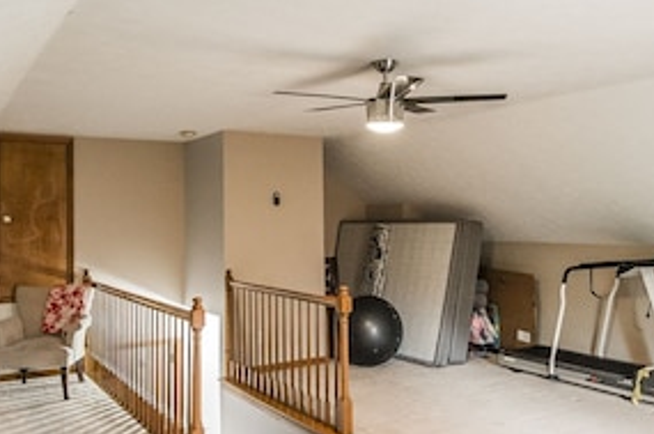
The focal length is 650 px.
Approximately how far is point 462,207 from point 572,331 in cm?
164

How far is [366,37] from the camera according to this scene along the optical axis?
3222 millimetres

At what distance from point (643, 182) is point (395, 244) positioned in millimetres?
2725

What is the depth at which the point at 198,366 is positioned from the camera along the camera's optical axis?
3869mm

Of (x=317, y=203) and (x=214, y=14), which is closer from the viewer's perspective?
(x=214, y=14)

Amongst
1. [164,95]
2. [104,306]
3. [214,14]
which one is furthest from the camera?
[104,306]

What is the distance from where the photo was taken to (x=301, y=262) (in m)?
6.45

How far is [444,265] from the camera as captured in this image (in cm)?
653

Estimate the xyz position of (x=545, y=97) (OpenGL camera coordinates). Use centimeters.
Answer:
(156, 86, -469)

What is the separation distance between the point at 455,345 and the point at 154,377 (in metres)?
3.04

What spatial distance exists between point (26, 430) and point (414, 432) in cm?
266

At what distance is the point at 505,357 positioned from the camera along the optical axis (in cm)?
633

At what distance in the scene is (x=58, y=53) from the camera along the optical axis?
11.1ft

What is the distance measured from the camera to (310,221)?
6523mm

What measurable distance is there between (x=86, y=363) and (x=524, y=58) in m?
4.68

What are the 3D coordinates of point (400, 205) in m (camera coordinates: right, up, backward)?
(0.87, 0.14, -7.75)

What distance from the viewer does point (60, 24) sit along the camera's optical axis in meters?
2.88

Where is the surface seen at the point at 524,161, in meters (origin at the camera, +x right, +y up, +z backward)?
(1.68, 0.47, -5.59)

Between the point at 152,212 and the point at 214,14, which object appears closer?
the point at 214,14

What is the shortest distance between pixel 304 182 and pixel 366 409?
242 cm

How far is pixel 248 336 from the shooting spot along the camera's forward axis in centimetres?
592

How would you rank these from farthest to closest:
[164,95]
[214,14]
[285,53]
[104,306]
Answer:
[104,306] > [164,95] > [285,53] > [214,14]

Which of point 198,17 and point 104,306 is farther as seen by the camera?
point 104,306
